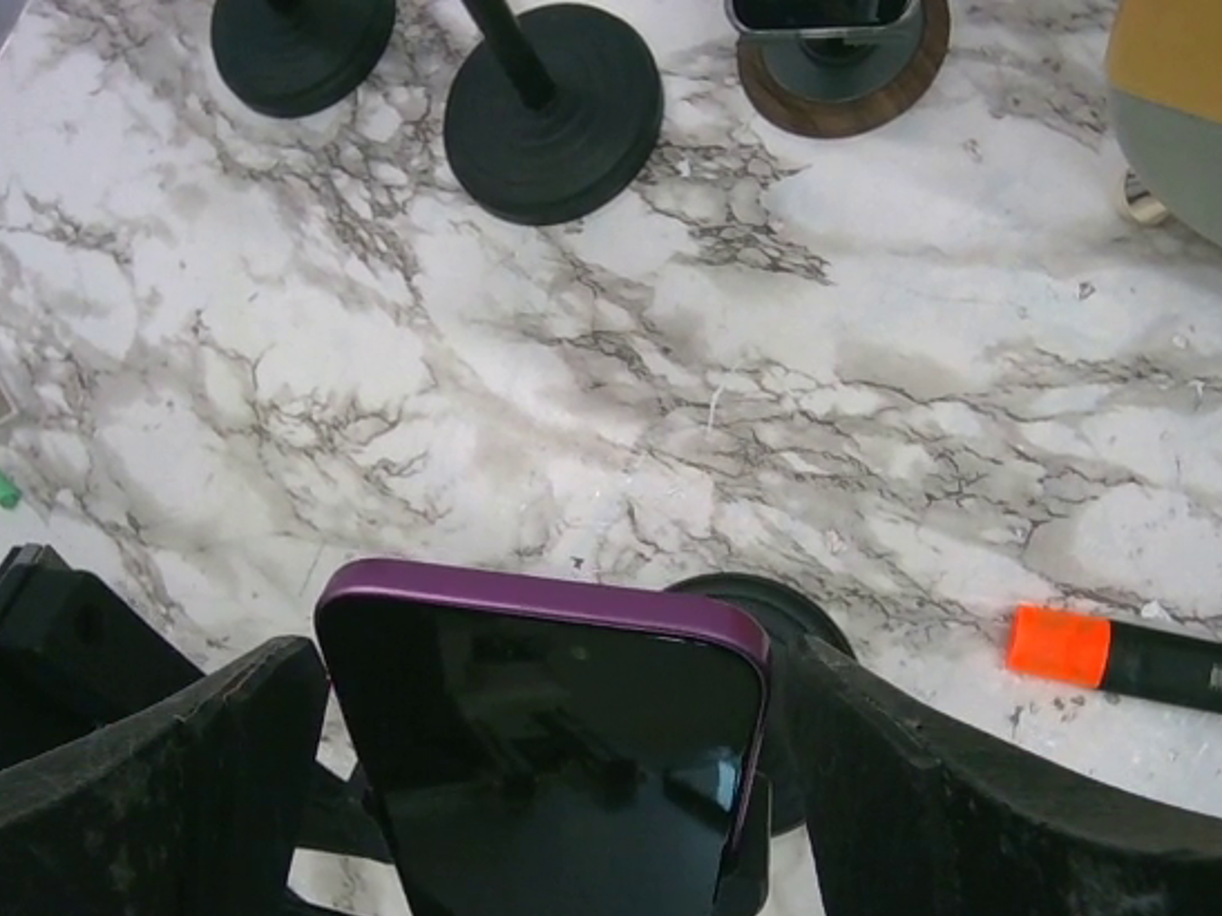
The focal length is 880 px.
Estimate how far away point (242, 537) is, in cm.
46.1
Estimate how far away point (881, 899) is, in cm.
9.9
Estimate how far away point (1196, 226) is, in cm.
32.2
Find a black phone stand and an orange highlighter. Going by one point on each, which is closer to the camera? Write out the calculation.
Black phone stand: at (293, 56), depth ≈ 47.5 cm
Orange highlighter: at (1062, 646), depth ≈ 33.1 cm
Compare the depths: 33.1 < 47.5
Closer: orange highlighter
